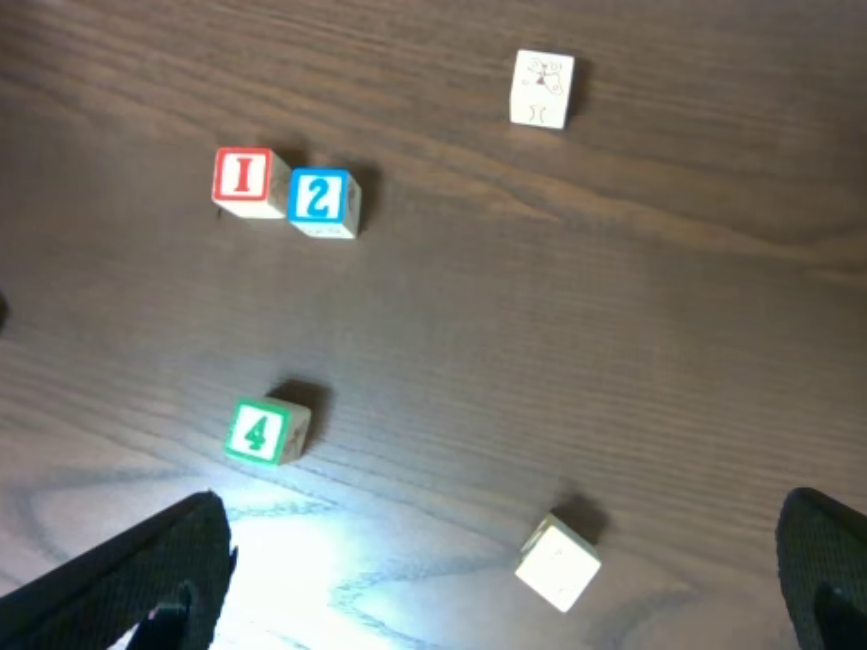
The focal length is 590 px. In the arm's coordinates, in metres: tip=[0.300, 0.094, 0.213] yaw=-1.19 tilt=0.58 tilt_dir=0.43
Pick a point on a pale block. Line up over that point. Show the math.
Pale block: at (542, 74)
Spot straight below the gripper: (511, 450)
Offset right in the picture ≈ 0.017 m
Offset up in the picture ≈ 0.196 m
Picture right, in the arm's axes = (cos(yaw), sin(yaw)) = (cos(-1.19), sin(-1.19)) = (0.372, -0.928)
Picture up, in the arm's axes = (-sin(yaw), cos(yaw)) = (0.928, 0.372)
Move = offset right × picture right + offset up × picture up = 0.017 × (0.372, -0.928) + 0.196 × (0.928, 0.372) = (0.188, 0.057) m
Target = tip + move = (0.300, 0.094) + (0.188, 0.057) = (0.488, 0.151) m
Distance to move = √(0.188² + 0.057²) = 0.196 m
Lined up to begin with (within 0.02 m)? 0.196 ≥ 0.02, so no
